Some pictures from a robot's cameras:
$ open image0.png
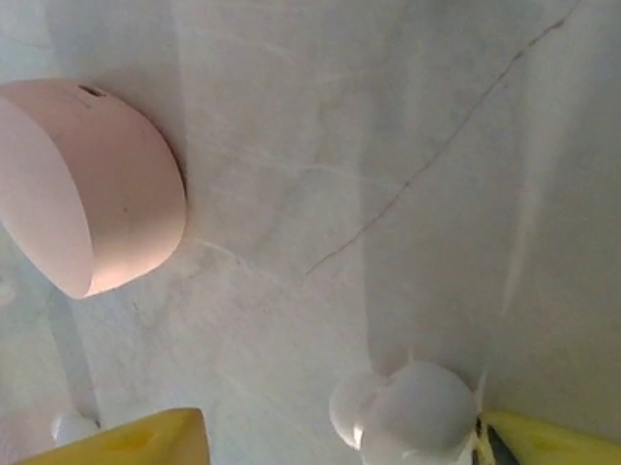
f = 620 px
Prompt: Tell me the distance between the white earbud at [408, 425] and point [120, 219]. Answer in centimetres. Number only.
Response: 6.6

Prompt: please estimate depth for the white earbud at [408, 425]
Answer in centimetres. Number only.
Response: 8.8

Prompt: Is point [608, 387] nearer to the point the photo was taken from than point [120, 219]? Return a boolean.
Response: True

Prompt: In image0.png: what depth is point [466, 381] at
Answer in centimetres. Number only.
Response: 9.2

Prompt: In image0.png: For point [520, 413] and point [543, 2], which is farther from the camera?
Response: point [520, 413]

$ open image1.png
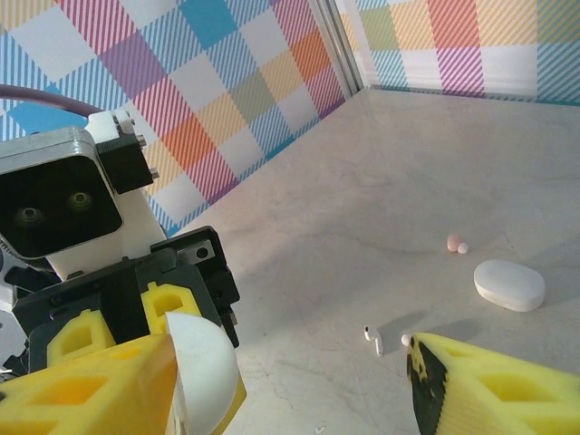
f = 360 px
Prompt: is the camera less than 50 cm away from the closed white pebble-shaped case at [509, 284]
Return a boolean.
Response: True

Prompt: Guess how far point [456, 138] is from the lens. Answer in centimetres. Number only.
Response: 56.2

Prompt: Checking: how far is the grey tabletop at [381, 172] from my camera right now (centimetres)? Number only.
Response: 58.4

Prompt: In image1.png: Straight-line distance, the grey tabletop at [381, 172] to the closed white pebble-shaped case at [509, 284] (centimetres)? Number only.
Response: 29.3

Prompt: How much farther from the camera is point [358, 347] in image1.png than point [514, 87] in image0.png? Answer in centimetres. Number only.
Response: 30.9

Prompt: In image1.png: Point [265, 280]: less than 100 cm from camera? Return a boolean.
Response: True

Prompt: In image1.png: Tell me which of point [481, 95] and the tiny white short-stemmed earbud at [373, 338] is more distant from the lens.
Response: point [481, 95]

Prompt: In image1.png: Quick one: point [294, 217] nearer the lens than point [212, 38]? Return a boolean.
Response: True

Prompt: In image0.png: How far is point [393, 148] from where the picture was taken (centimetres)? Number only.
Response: 8.8

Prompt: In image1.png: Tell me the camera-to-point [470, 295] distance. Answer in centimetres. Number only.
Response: 36.6

